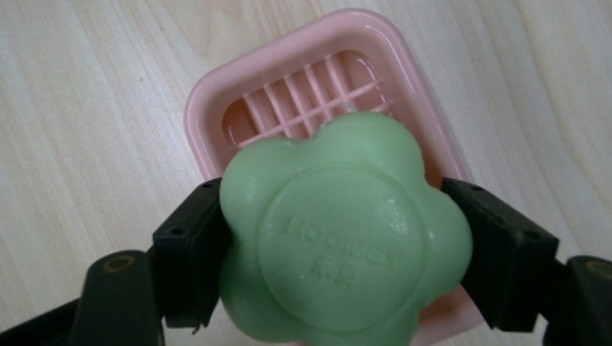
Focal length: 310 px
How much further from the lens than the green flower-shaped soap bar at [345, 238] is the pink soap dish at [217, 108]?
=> approx. 48mm
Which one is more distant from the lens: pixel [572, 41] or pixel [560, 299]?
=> pixel [572, 41]
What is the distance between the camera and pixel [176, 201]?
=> approx. 148mm
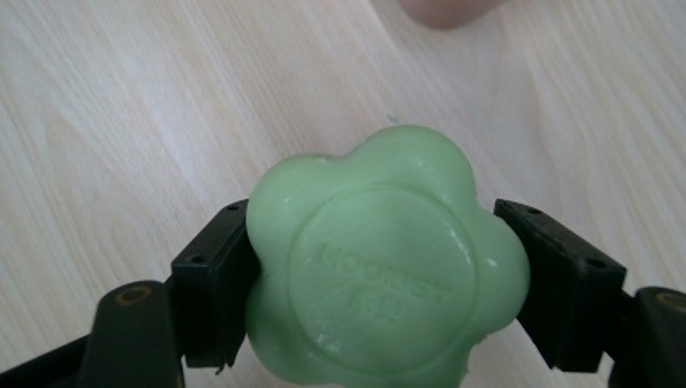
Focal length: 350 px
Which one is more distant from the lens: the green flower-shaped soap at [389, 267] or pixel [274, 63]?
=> pixel [274, 63]
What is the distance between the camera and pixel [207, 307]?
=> approx. 65mm
